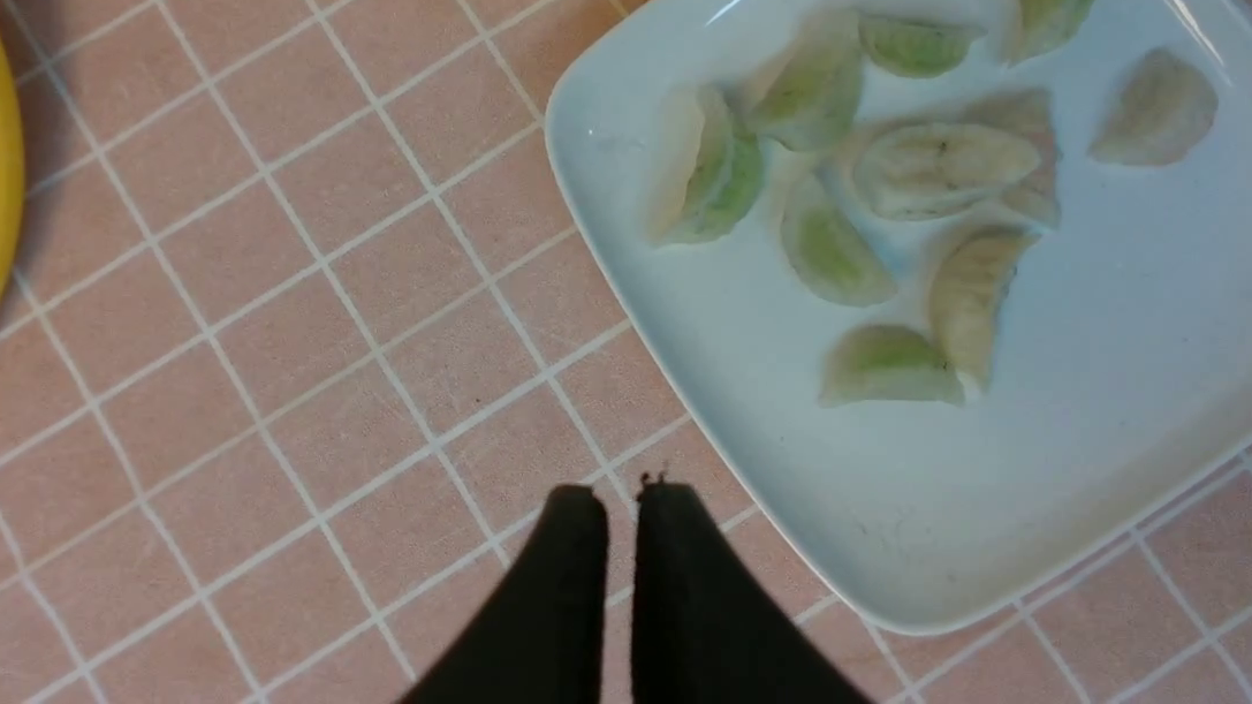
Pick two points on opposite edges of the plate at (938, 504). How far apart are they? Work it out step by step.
Real size ≈ 23.8 cm
Edge pixels: (687, 405), (1245, 17)
Size in the image = √((1245 − 687)² + (405 − 17)²) = 680 px
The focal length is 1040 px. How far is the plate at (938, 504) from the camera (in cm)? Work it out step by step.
Distance from the camera = focal length × real size ÷ size in the image = 1040 × 23.8 ÷ 680 = 36.4 cm
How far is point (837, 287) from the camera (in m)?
0.355
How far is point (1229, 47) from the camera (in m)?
0.367
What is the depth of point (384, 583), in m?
0.362
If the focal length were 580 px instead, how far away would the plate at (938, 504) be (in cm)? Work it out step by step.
Distance from the camera = focal length × real size ÷ size in the image = 580 × 23.8 ÷ 680 = 20.3 cm
